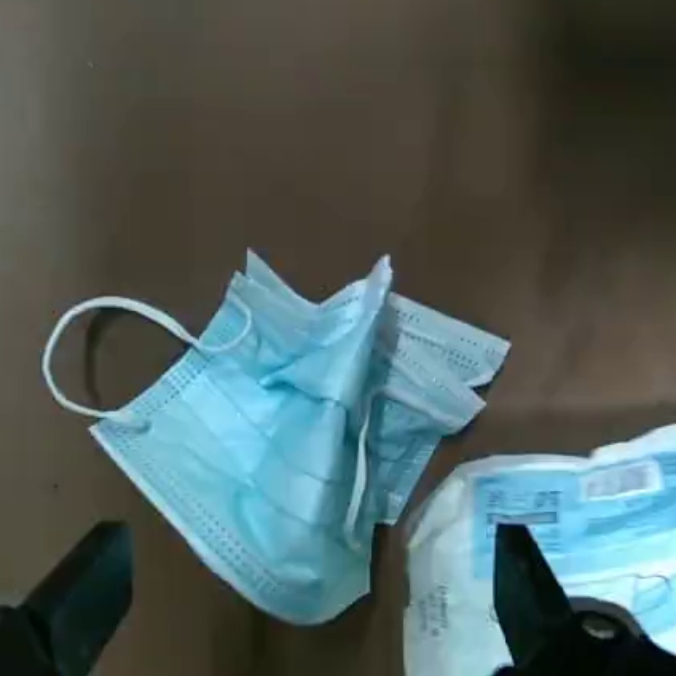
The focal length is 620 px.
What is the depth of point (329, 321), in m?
0.198
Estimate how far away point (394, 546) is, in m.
0.254
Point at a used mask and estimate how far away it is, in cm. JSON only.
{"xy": [300, 437], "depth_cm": 18.6}
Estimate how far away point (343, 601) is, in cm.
18.7
